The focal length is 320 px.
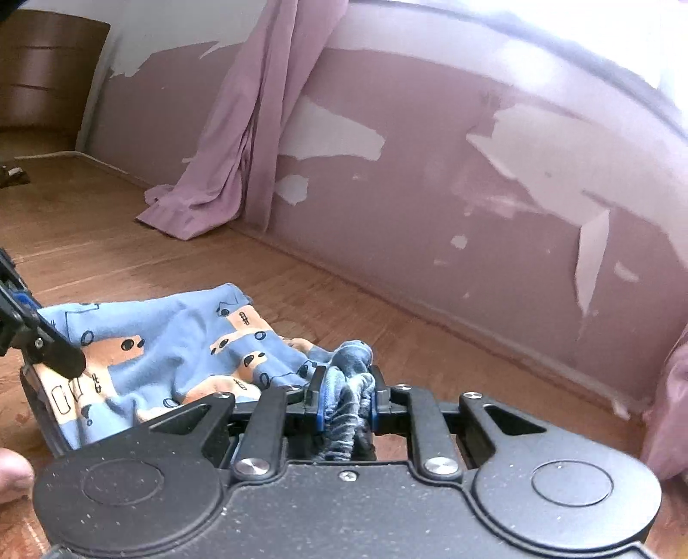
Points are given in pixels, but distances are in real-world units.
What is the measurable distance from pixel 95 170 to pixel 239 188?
569mm

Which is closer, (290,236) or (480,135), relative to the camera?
(480,135)

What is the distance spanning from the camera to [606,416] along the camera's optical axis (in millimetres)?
411

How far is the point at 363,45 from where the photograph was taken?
504 mm

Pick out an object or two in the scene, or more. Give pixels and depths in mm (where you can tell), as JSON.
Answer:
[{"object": "pants", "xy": [172, 344], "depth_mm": 198}, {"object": "wooden cabinet", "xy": [43, 69]}, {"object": "bunched elastic waistband", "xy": [351, 366]}]

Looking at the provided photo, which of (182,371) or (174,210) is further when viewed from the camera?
(174,210)

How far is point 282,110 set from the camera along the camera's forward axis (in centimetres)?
54.2

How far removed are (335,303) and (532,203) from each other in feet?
1.259

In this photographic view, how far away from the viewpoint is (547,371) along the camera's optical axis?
485mm

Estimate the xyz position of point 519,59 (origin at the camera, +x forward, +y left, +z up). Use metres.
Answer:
(0.408, -0.313, 0.440)

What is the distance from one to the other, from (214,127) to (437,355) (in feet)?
1.910

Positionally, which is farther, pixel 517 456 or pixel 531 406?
pixel 531 406

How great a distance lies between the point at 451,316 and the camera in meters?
0.580

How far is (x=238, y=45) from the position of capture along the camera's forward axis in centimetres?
57.2

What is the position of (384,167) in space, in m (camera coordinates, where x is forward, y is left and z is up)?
(0.566, -0.064, 0.241)

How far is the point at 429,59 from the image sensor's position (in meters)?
0.472

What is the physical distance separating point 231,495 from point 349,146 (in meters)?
0.624

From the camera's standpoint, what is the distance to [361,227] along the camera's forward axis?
2.007ft
